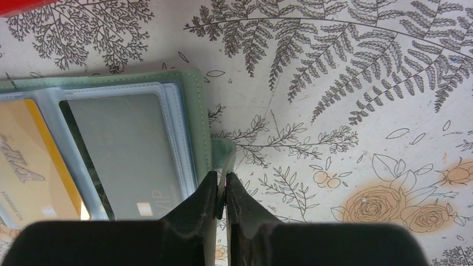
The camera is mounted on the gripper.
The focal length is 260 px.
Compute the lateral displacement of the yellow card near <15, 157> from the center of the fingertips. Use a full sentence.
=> For the fingers to line up with the yellow card near <15, 157>, the hand should shift 5in left.
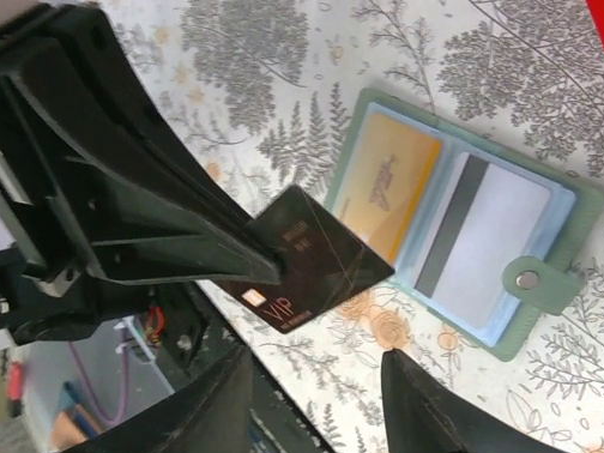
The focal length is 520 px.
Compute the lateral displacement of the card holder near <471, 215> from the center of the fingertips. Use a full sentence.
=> For the fingers to line up with the card holder near <471, 215>, the hand should shift 3in right.
